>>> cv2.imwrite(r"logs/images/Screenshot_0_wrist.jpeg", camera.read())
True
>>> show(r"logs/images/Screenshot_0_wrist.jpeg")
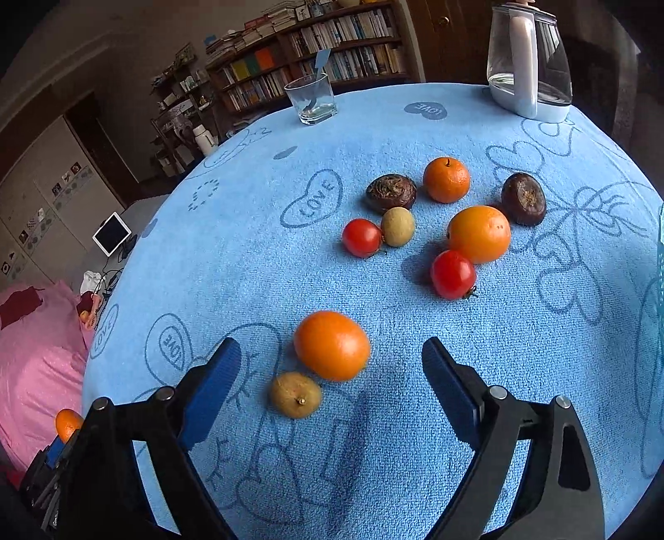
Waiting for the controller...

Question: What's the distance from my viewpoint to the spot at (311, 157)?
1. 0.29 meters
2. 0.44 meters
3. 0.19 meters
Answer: 1. 0.29 meters

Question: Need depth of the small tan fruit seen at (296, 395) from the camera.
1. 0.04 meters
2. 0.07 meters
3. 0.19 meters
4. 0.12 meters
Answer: 4. 0.12 meters

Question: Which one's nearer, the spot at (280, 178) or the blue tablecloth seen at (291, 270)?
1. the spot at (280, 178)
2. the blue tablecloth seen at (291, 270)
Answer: 2. the blue tablecloth seen at (291, 270)

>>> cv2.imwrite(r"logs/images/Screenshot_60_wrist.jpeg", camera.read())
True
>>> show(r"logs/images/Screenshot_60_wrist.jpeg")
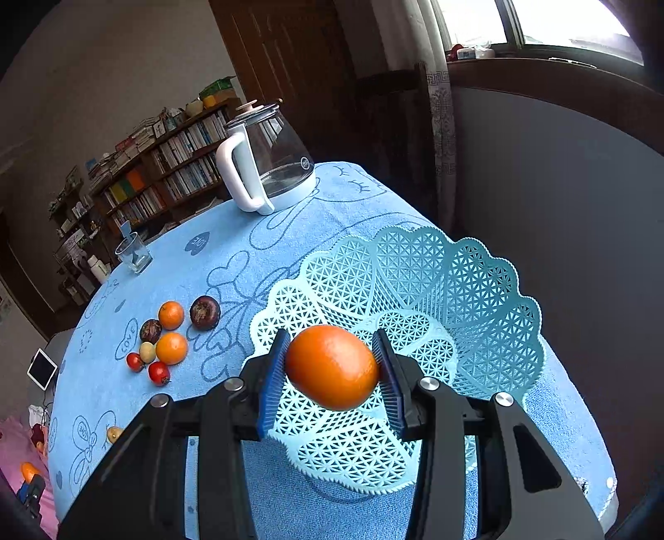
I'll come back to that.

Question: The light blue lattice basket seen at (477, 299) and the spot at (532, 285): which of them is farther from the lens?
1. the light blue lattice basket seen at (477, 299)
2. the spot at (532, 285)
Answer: 2. the spot at (532, 285)

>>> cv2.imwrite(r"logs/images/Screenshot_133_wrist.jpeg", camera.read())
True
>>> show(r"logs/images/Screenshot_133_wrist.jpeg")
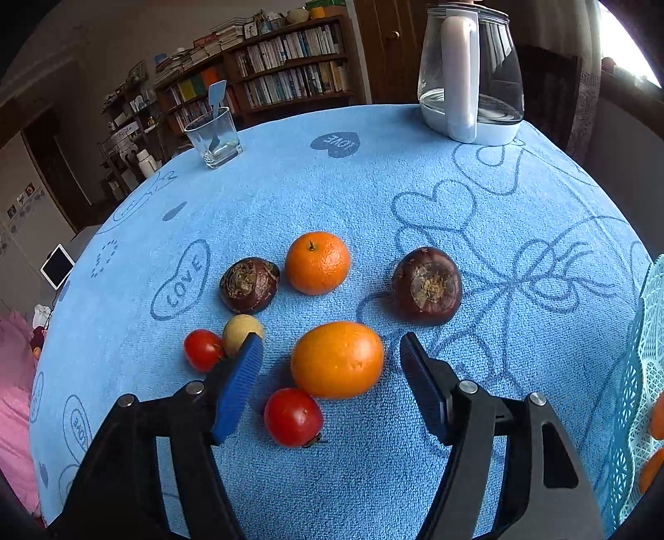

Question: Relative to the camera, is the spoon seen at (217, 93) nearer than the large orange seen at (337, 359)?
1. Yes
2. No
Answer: 2. No

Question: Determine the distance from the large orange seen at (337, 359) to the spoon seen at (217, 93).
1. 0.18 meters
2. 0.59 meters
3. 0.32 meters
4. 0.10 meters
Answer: 3. 0.32 meters

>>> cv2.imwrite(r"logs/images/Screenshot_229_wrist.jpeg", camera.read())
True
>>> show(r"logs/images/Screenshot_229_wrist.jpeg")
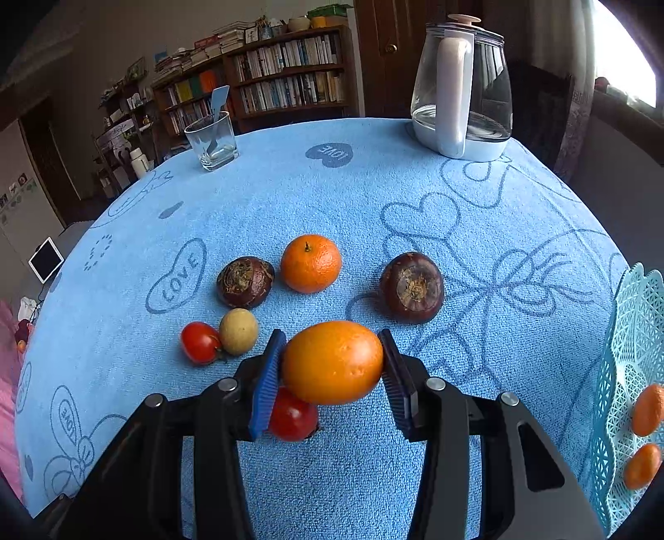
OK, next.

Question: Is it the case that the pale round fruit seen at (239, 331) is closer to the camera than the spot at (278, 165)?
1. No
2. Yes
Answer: 2. Yes

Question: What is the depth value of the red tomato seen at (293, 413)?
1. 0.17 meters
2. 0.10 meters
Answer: 2. 0.10 meters

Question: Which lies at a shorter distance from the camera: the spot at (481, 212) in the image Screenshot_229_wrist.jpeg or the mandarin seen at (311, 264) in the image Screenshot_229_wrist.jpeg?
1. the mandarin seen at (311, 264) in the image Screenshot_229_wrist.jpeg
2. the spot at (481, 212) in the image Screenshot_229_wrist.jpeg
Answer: 1. the mandarin seen at (311, 264) in the image Screenshot_229_wrist.jpeg

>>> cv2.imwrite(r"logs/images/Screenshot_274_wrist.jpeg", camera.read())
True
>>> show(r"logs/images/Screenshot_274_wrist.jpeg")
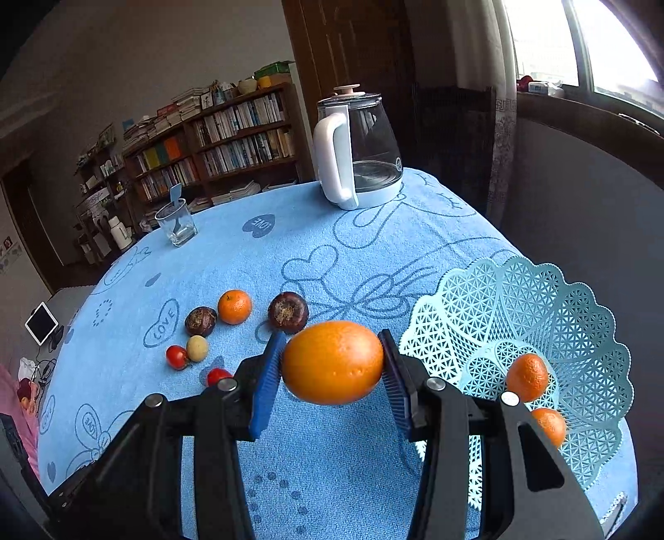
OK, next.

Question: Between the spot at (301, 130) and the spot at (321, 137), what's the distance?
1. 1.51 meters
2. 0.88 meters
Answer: 1. 1.51 meters

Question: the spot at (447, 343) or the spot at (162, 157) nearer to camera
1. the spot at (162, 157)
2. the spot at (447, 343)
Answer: 2. the spot at (447, 343)

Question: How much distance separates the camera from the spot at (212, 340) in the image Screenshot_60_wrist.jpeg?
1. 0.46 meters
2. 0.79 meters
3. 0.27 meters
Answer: 3. 0.27 meters

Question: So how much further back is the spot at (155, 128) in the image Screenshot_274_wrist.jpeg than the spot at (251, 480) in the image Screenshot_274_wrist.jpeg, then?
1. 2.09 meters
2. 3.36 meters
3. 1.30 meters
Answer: 3. 1.30 meters

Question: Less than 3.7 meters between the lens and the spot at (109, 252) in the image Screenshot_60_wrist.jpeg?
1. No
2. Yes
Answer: 2. Yes

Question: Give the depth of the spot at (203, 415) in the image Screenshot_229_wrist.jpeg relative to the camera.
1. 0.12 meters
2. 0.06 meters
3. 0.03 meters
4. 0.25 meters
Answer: 2. 0.06 meters

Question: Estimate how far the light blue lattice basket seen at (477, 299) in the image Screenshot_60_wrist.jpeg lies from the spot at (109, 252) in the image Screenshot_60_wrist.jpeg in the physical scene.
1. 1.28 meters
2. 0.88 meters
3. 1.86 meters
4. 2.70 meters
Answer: 4. 2.70 meters

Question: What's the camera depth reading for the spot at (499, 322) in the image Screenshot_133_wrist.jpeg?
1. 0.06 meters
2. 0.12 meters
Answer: 2. 0.12 meters

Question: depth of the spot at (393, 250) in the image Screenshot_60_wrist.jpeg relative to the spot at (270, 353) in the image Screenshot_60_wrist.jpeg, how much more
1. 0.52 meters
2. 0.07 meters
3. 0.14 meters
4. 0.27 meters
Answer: 3. 0.14 meters

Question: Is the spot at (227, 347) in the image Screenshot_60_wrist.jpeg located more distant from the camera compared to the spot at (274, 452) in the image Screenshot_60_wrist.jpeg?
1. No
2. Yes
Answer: 2. Yes

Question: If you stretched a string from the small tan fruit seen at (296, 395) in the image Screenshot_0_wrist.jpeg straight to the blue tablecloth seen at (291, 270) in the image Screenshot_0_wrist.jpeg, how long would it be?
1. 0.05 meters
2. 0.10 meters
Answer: 2. 0.10 meters

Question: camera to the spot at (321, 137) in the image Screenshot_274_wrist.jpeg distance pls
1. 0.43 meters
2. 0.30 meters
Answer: 2. 0.30 meters

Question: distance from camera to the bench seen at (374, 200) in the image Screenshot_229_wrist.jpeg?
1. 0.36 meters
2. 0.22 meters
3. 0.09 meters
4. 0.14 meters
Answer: 2. 0.22 meters

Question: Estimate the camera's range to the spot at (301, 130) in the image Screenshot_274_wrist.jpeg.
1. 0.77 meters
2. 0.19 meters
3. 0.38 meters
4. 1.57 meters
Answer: 4. 1.57 meters

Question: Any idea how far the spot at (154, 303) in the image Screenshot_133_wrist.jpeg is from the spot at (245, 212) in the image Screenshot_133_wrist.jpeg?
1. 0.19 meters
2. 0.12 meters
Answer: 2. 0.12 meters

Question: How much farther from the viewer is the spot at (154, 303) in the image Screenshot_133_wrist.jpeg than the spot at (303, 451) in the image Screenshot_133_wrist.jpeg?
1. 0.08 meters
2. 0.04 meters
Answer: 1. 0.08 meters

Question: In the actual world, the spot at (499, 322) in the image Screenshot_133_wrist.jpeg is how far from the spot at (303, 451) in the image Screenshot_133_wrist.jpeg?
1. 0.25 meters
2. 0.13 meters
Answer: 2. 0.13 meters

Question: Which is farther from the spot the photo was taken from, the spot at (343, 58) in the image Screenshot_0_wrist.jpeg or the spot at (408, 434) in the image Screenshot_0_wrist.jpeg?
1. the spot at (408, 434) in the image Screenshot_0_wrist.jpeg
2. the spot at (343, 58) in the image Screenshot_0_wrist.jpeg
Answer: 2. the spot at (343, 58) in the image Screenshot_0_wrist.jpeg

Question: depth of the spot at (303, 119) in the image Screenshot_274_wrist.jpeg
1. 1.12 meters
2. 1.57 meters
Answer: 2. 1.57 meters

